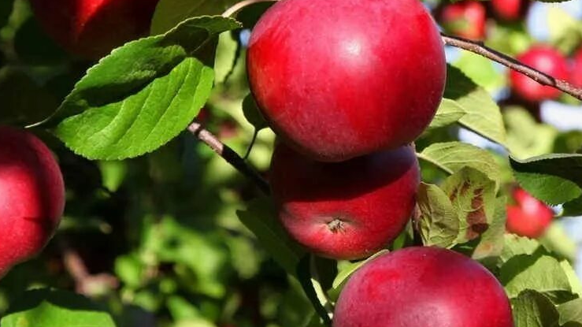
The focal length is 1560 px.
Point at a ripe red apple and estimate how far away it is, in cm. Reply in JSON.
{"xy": [347, 68], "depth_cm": 58.8}
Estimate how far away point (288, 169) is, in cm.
66.2
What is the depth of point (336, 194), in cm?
64.9
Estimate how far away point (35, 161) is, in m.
0.708
